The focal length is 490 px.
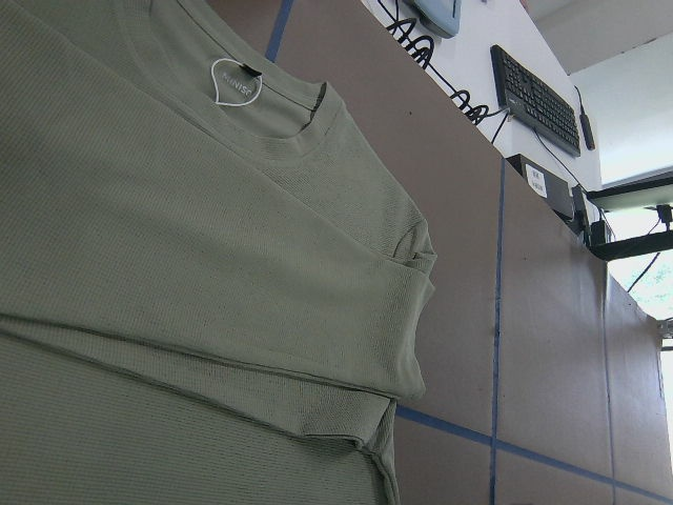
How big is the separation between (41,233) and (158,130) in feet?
0.337

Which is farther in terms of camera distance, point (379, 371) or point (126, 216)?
point (379, 371)

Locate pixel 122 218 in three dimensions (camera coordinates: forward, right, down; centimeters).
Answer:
(29.0, -12.7, -2.2)

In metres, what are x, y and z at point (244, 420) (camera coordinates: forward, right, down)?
(0.323, -0.061, 0.109)

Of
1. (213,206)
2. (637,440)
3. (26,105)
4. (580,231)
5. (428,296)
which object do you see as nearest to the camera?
(26,105)

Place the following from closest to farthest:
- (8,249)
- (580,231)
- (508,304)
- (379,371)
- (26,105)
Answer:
(8,249) → (26,105) → (379,371) → (508,304) → (580,231)

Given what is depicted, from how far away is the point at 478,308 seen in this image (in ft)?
1.928

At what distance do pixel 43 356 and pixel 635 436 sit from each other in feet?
3.395

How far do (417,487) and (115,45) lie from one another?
1.410ft

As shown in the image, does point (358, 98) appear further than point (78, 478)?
Yes

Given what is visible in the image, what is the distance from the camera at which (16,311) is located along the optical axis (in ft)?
0.784

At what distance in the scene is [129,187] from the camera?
299 mm

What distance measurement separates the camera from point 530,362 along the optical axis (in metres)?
0.661

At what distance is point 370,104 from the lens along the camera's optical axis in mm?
504

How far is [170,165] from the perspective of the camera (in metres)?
0.324

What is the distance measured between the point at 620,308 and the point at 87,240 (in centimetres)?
104.9

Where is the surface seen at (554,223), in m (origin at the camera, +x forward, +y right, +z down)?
(0.829, 0.369, -0.054)

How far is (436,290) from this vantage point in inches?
20.90

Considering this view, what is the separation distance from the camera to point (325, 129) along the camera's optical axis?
17.35 inches

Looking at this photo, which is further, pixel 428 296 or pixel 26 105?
pixel 428 296

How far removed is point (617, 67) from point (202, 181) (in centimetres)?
221.7

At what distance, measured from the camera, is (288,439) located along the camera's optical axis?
347 mm

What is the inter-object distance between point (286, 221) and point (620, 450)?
2.641 ft
